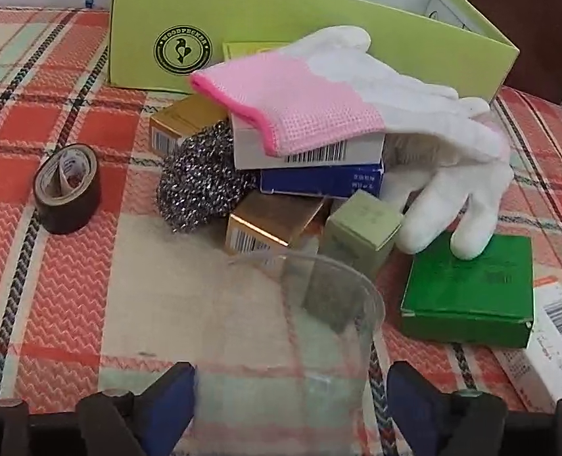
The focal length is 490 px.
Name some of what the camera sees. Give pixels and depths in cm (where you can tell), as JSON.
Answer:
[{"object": "dark tape roll", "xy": [70, 189], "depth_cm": 21.2}, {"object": "olive box", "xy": [362, 228], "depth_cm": 17.0}, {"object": "green flat box", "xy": [470, 288], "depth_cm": 21.6}, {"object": "open lime-green box", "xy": [300, 5], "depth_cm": 27.0}, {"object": "clear plastic cup", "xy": [300, 334]}, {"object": "steel scourer", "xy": [201, 176], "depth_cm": 20.6}]

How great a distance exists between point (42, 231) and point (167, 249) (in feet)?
0.201

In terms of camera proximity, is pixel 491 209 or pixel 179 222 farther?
pixel 491 209

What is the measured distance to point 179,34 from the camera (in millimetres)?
276

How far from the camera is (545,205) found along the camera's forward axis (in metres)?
0.344

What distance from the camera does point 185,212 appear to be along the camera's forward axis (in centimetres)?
20.5

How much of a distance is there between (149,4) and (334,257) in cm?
18.8

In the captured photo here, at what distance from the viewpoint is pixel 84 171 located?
223 mm

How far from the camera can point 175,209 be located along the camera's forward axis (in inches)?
8.06

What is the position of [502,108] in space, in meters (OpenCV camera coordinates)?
(0.214, -0.118, 0.431)

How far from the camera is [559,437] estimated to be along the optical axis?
7.3 centimetres

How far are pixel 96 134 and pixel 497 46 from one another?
268mm

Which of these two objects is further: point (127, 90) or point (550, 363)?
point (127, 90)

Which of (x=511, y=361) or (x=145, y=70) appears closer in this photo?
(x=511, y=361)

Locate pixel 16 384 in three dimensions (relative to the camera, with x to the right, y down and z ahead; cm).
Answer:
(-9.9, 5.7, 15.6)

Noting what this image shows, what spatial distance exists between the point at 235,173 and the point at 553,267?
0.221 meters

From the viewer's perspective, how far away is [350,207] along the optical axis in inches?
7.03

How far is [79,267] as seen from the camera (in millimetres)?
202
